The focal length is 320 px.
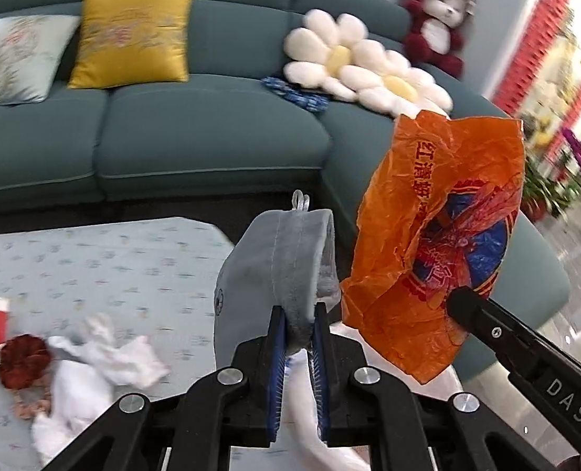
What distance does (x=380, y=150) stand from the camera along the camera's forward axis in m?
0.960

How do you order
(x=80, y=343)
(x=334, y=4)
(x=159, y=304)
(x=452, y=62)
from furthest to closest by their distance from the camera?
(x=452, y=62) > (x=334, y=4) > (x=159, y=304) > (x=80, y=343)

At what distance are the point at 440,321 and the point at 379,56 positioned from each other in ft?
4.673

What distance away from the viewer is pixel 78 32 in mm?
821

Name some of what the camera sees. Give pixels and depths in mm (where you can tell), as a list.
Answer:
- flowered desk [98, 257]: 427 mm
- dark red crumpled wad [24, 355]
- orange plastic bag [439, 247]: 160 mm
- grey drawstring pouch [279, 265]

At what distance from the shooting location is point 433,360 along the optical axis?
0.511 feet

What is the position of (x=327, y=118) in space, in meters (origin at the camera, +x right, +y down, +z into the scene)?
(0.130, -0.413, 1.080)

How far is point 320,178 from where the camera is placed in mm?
1006

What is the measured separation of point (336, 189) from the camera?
0.932m

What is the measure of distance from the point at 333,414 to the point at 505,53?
6.231ft

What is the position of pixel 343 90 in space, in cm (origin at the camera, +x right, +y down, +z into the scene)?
(21.3, -59.0, 120.9)

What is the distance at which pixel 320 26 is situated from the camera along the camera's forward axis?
118.0 centimetres

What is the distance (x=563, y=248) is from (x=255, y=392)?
121.27 inches

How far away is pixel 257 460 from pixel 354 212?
674mm

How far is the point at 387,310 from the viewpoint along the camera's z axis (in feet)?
0.555

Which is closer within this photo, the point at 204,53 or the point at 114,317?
the point at 114,317

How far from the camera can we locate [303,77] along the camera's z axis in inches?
47.22

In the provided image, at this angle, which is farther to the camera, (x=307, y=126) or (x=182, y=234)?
(x=307, y=126)
